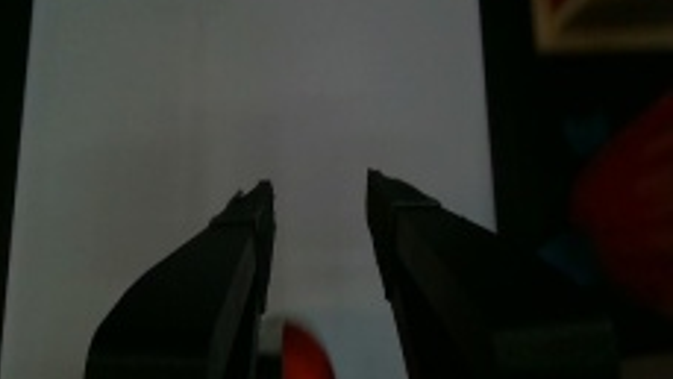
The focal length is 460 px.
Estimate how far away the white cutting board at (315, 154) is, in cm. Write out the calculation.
Physical size ~ 26.8 cm
Opposite edges: (25, 128), (488, 171)
Apparent size = sqrt((488 - 25)**2 + (171 - 128)**2) = 465 px
Depth = focal length * physical size / apparent size = 460 * 26.8 / 465 = 26.5 cm
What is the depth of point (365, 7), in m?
0.277
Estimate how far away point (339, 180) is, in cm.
25.9
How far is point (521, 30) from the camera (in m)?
0.274
